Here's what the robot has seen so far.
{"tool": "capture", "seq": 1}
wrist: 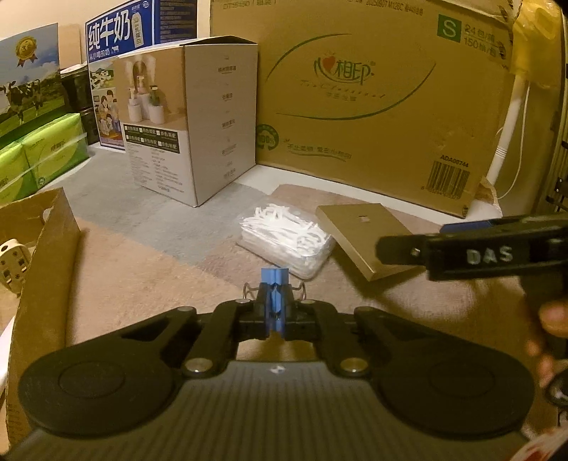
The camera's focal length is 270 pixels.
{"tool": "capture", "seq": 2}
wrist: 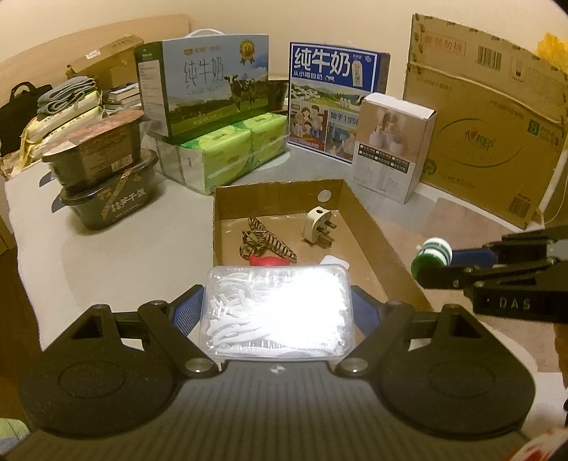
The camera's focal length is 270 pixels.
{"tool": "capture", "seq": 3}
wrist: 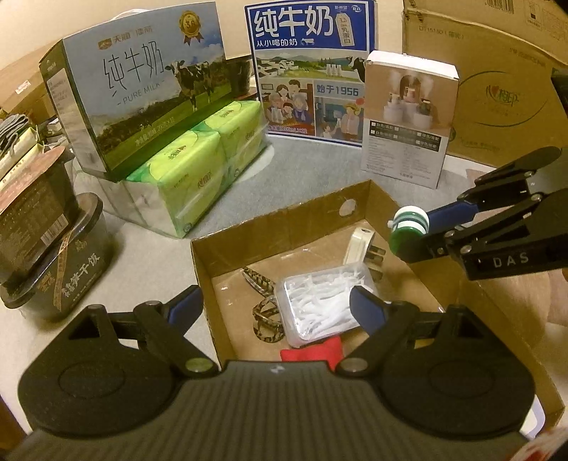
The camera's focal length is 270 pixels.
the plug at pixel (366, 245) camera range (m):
0.24
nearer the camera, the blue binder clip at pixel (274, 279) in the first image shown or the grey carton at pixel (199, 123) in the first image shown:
blue binder clip
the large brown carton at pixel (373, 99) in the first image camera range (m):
0.27
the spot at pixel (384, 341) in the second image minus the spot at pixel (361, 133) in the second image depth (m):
-0.41
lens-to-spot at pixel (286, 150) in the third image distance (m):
0.48
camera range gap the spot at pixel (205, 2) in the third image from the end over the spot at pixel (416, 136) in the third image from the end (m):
0.04
